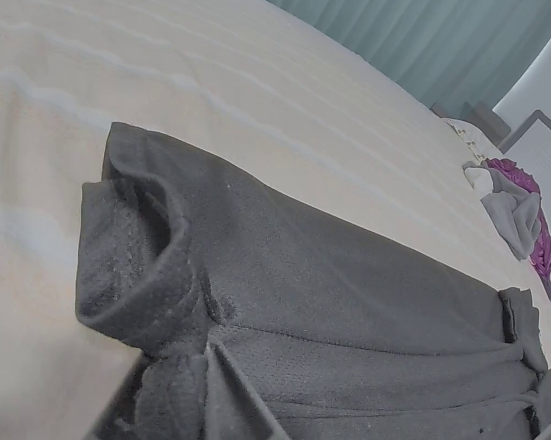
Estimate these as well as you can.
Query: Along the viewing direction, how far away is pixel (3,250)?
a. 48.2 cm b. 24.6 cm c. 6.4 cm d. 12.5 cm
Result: c
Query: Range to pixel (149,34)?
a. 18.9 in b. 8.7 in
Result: b
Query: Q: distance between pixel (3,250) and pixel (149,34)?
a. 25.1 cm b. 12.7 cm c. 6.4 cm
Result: a
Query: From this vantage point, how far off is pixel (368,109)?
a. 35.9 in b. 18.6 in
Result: b
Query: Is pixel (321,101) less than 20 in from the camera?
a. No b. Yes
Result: b
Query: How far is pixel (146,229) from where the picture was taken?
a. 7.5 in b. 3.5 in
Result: b
